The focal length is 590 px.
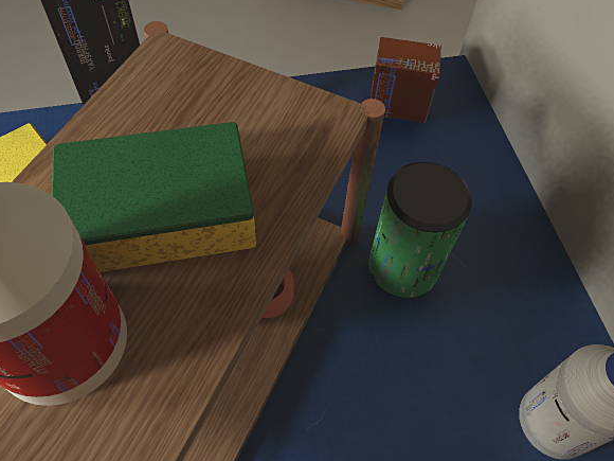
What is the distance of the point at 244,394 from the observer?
0.471m

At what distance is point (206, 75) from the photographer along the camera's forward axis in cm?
42.6

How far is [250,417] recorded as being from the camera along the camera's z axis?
0.462 m

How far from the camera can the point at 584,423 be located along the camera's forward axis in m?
0.397

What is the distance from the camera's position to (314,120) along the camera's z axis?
40.8cm

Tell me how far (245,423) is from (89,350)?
213mm

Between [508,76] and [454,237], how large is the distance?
0.254m

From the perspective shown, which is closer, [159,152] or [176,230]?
[176,230]

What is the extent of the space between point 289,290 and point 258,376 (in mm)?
75

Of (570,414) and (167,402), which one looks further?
(570,414)

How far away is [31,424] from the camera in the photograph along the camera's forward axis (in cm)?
29.5

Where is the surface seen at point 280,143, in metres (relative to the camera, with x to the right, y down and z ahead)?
(-0.018, -0.058, 0.395)

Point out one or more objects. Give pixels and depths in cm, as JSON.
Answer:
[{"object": "can", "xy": [418, 228], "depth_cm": 43.6}, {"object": "sponge", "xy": [157, 195], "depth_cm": 32.4}, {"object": "bottle", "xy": [590, 400], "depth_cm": 38.8}, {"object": "box", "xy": [405, 77], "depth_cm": 60.0}]

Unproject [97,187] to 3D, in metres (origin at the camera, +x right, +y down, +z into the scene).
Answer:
(-0.115, -0.024, 0.326)

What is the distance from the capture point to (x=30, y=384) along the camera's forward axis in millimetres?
271

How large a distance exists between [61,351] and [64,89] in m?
1.763

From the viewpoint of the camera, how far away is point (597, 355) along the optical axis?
1.303ft
